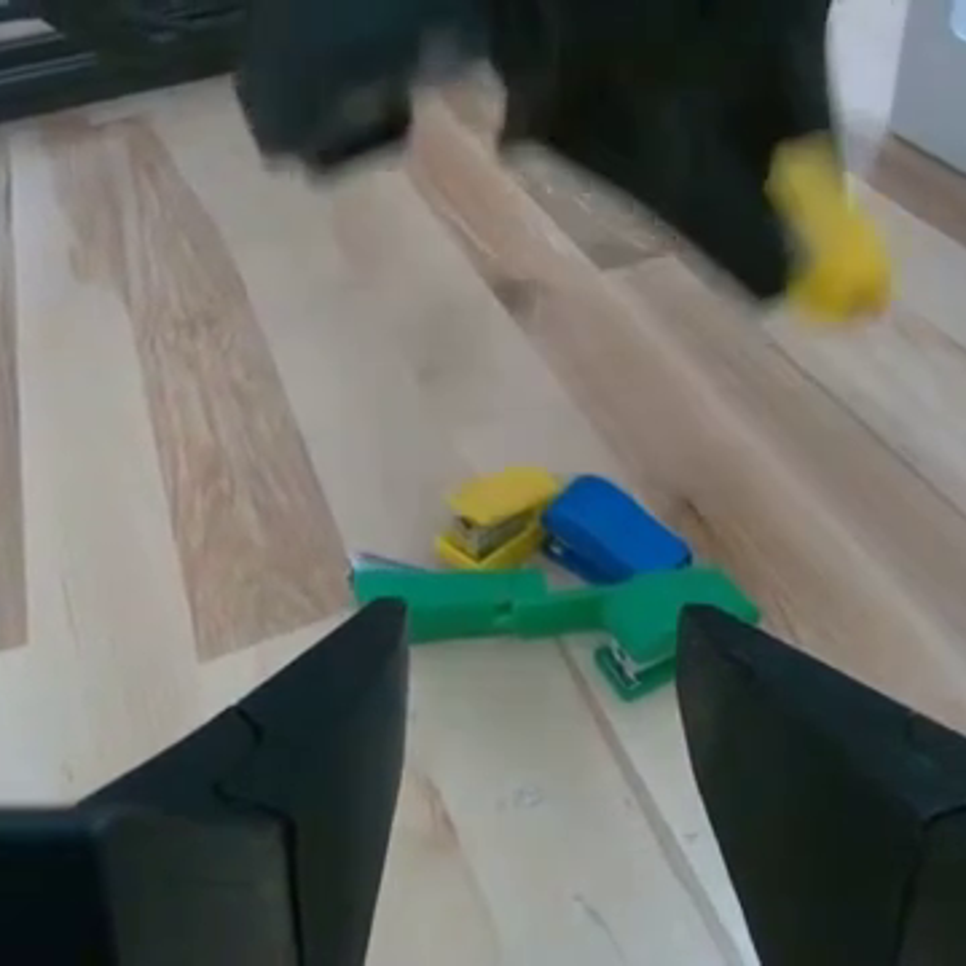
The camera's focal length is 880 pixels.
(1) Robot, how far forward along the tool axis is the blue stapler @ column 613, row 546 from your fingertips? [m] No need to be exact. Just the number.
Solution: 0.11
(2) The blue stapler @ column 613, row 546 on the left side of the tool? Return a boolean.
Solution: False
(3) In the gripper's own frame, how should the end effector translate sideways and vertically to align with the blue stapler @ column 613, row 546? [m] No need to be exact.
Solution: 0.03 right, 0.04 down
